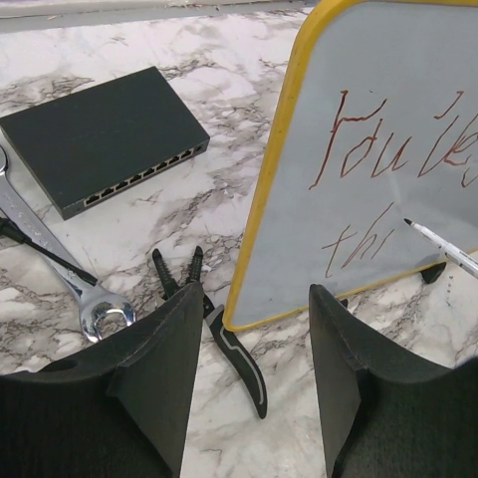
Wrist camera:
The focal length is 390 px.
the black box located at (94, 141) length - 15.7 cm.
the black box located at (94, 141) width estimate - 10.4 cm.
camera-nearest of the black box located at (94, 141) and the whiteboard located at (434, 115) - The whiteboard.
